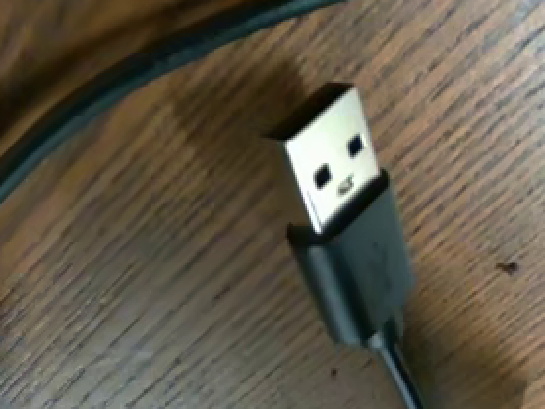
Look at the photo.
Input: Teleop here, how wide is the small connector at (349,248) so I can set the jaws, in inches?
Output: 0.5 in
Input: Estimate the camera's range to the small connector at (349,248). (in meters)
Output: 0.075 m
